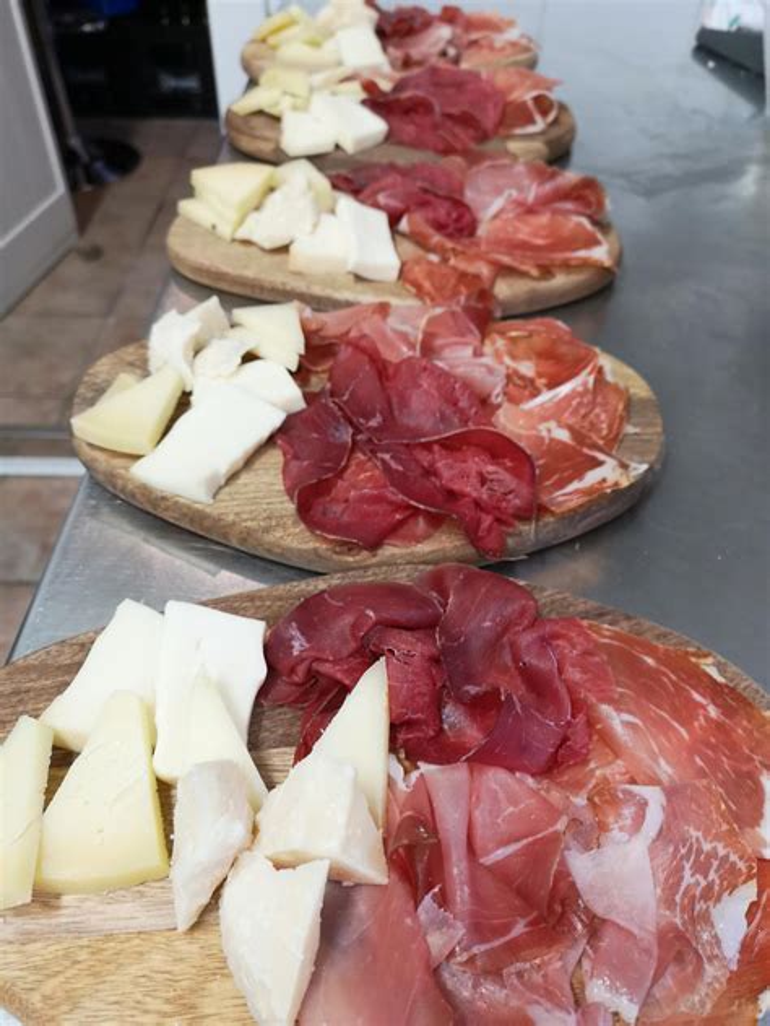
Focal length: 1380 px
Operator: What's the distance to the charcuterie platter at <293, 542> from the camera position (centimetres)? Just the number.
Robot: 72.1
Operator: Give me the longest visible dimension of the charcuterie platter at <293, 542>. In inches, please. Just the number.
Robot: 11.8
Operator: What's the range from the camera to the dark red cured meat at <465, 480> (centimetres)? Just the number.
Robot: 72.7
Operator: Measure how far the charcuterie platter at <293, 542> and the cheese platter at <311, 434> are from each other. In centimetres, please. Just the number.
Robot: 6.8
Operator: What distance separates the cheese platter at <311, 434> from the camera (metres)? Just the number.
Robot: 0.757
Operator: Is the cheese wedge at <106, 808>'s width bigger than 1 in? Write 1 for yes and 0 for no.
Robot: 1
